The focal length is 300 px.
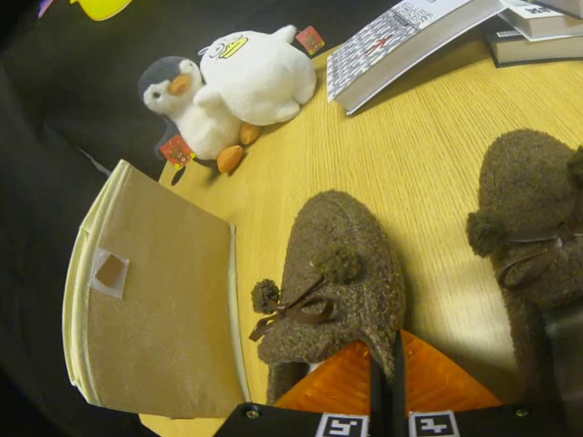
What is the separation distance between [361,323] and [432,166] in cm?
17.5

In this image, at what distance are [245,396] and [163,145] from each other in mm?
395

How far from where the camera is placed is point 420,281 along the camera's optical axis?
0.653 ft

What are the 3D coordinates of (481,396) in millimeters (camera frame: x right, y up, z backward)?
(57, -70, -67)

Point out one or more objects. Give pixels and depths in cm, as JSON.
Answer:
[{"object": "white plush toy", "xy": [257, 77], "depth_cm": 37.0}, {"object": "leaning book", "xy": [407, 41], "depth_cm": 23.8}, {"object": "plush penguin", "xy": [185, 104], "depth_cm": 40.1}, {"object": "beige fabric storage box", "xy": [153, 308], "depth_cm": 22.5}]

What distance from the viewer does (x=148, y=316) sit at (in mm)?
216

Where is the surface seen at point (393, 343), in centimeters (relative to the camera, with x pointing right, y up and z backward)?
(4.2, -6.6, -11.8)

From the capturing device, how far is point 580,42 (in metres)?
0.13

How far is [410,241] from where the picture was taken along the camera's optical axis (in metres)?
0.22

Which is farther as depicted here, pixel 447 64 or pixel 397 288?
pixel 447 64

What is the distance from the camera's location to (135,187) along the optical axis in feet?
0.88

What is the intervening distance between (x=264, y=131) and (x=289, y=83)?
0.327 ft

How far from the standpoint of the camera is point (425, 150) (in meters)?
0.24

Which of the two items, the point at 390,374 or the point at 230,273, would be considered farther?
the point at 230,273

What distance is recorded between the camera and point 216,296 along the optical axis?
0.30 m

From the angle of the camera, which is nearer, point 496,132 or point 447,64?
point 496,132

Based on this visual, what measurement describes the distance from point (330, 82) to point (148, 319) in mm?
355

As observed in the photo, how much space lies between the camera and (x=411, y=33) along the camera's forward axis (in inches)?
9.33
